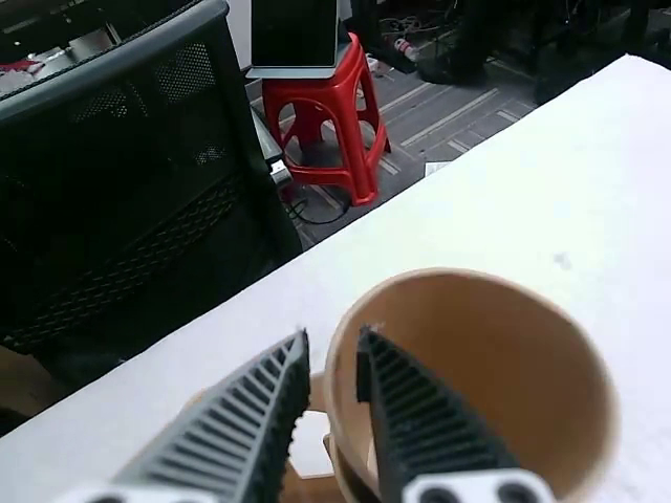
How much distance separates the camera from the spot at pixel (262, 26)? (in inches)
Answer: 50.3 in
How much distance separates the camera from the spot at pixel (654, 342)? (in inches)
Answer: 13.7 in
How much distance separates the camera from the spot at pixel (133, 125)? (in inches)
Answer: 18.9 in
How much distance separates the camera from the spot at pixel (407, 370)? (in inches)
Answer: 4.3 in
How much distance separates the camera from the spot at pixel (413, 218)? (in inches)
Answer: 18.5 in
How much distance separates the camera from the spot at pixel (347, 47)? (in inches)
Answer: 52.1 in
